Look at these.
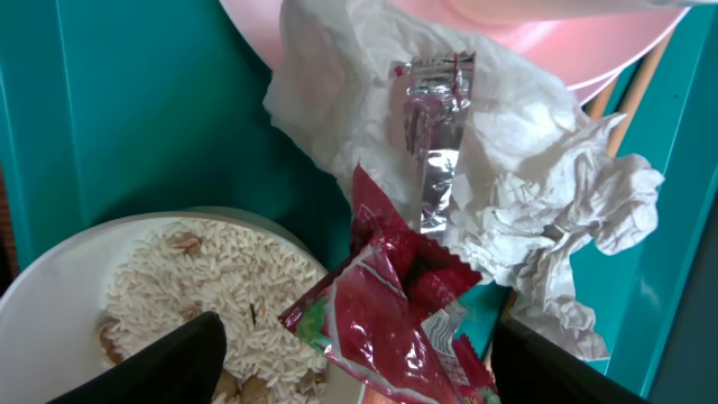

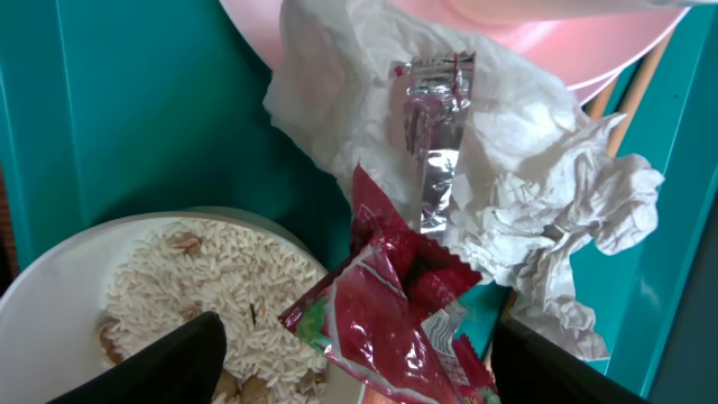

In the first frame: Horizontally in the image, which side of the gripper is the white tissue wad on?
right

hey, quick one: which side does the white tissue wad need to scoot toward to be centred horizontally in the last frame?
left

